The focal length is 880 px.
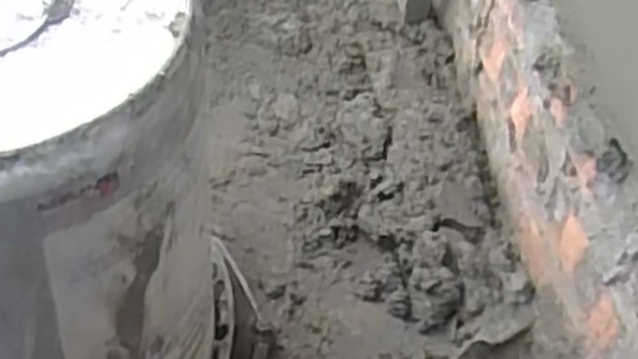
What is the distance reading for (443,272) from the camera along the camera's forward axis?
77.3 cm

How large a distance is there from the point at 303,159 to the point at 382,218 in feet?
0.385

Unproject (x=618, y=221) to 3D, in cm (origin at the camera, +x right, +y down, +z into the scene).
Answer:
(20.0, 2.8, 61.6)

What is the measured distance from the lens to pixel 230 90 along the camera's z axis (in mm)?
960

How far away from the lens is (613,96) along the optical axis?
0.605 m

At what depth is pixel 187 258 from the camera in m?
0.555

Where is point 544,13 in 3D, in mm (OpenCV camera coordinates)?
(181, -134, 732)

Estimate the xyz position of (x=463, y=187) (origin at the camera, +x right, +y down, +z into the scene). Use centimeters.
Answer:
(13.2, 0.7, 82.7)

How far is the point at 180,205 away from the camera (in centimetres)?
51.2

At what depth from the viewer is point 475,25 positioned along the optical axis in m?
0.888

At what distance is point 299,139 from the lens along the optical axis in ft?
2.986

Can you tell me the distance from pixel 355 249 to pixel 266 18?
1.136 feet

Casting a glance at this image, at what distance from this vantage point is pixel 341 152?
2.918ft

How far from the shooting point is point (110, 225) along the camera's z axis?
45.6 cm

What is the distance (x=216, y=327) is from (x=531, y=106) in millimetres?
322

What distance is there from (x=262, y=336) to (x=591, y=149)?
304mm
